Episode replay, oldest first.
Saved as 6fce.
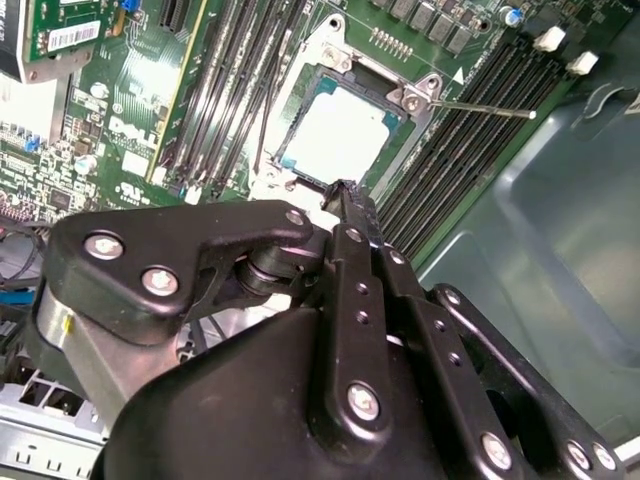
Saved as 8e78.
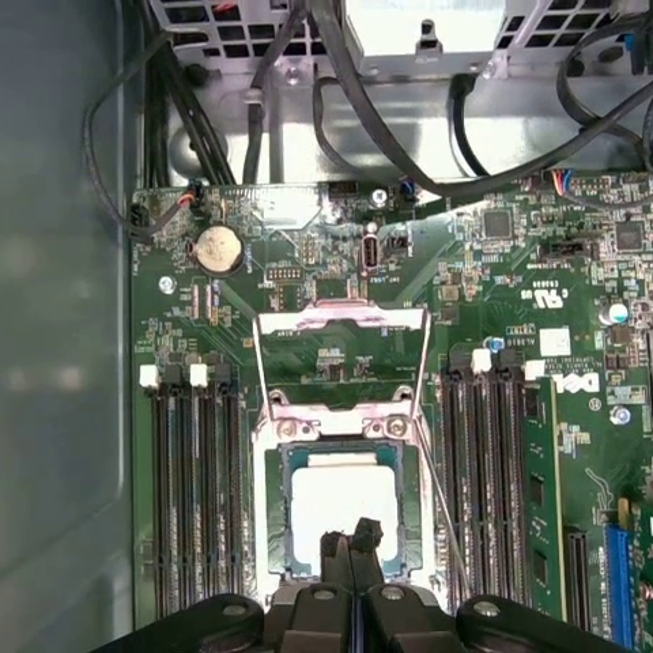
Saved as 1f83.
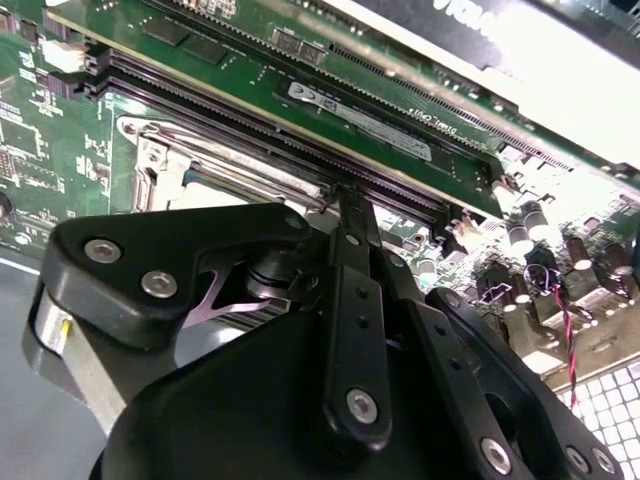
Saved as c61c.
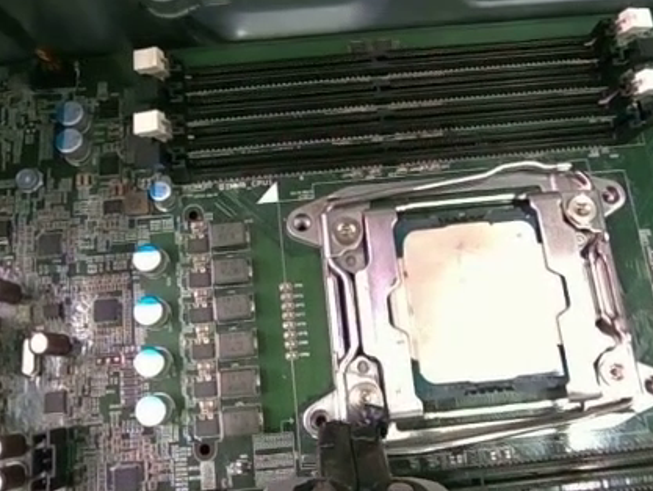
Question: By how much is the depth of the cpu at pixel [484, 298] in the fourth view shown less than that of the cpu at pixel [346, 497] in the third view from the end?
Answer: 2.0 inches.

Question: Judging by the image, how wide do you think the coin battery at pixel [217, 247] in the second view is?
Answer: Approx. 0.9 inches.

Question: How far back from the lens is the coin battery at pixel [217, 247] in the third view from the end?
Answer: Approx. 9.3 inches.

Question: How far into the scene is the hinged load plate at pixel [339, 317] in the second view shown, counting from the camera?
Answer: Approx. 9.2 inches.

